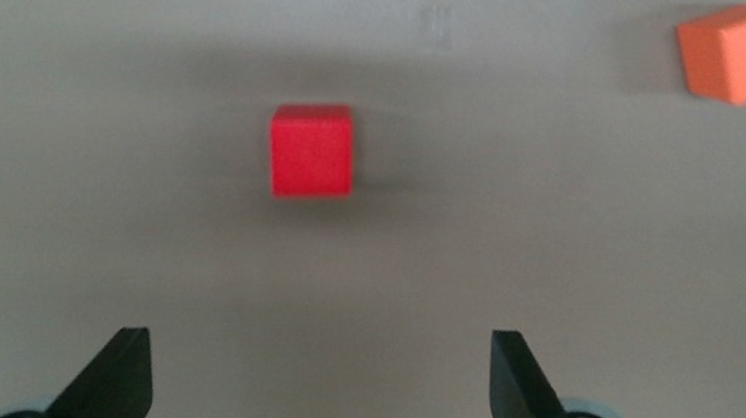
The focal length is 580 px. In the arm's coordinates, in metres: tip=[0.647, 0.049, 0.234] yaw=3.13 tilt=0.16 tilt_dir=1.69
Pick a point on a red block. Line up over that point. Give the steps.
Red block: at (313, 134)
Spot straight below the gripper: (335, 147)
Gap right in the picture ≈ -0.013 m
Gap up in the picture ≈ 0.009 m
Picture right, in the arm's axes = (cos(yaw), sin(yaw)) = (cos(3.13), sin(3.13)) = (-1.000, 0.012)
Picture up, in the arm's axes = (-sin(yaw), cos(yaw)) = (-0.012, -1.000)
Move = gap right × picture right + gap up × picture up = -0.013 × (-1.000, 0.012) + 0.009 × (-0.012, -1.000) = (0.013, -0.009) m
Target = tip + move = (0.647, 0.049) + (0.013, -0.009) = (0.660, 0.040) m
Length of the move = √(0.013² + (-0.009)²) = 0.016 m
Lined up before the move (within 0.02 m)? 0.016 < 0.02, so yes
